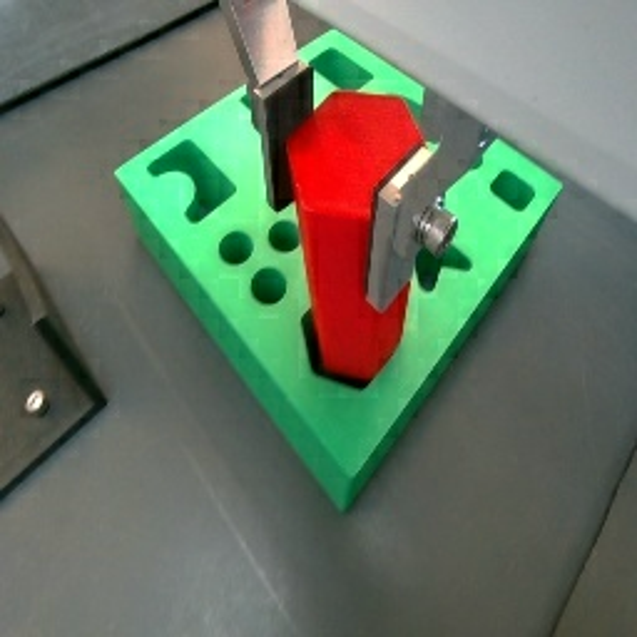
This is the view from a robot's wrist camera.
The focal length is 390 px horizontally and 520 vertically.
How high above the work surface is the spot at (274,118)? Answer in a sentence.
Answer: Measured up from the work surface, the spot at (274,118) is at 15.3 centimeters.
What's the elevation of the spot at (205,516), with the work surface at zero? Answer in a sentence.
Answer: Relative to the work surface, the height of the spot at (205,516) is 0.0 centimeters.
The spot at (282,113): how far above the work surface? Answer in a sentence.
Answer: The spot at (282,113) is 15.3 centimeters above the work surface.
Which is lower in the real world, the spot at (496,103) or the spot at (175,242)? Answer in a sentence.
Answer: The one that's lower is the spot at (175,242).
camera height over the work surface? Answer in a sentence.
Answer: The camera is 23.3 centimeters above the work surface.
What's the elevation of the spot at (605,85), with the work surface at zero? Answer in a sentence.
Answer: The spot at (605,85) is 20.2 centimeters above the work surface.
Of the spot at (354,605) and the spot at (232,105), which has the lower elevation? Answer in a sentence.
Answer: Of the spot at (354,605) and the spot at (232,105), the spot at (354,605) is lower.
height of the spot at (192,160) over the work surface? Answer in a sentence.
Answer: Relative to the work surface, the height of the spot at (192,160) is 3.3 centimeters.
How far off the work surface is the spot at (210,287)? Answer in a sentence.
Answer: Measured up from the work surface, the spot at (210,287) is at 5.0 centimeters.
